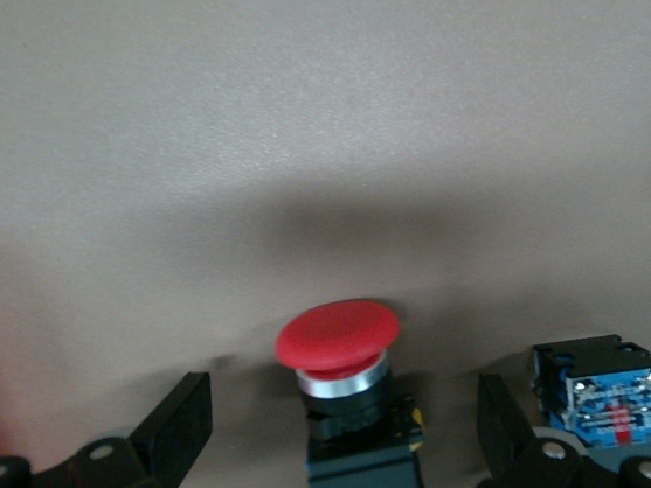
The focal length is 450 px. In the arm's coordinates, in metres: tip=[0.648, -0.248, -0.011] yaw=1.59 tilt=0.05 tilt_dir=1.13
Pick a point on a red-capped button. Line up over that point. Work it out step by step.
Red-capped button: pixel (338, 342)
Where the gripper would land: (345, 383)
Offset right in the picture ≈ -0.002 m
Offset up in the picture ≈ 0.024 m
Picture right, in the arm's axes = (cos(yaw), sin(yaw)) = (cos(1.59), sin(1.59)) = (-0.019, 1.000)
Picture up, in the arm's axes = (-sin(yaw), cos(yaw)) = (-1.000, -0.019)
Move = offset right × picture right + offset up × picture up = -0.002 × (-0.019, 1.000) + 0.024 × (-1.000, -0.019) = (-0.024, -0.002) m
Goal = tip + move = (0.648, -0.248) + (-0.024, -0.002) = (0.624, -0.250) m
Distance to move = √((-0.024)² + (-0.002)²) = 0.024 m
Lined up already (within 0.02 m)? 0.024 ≥ 0.02, so no
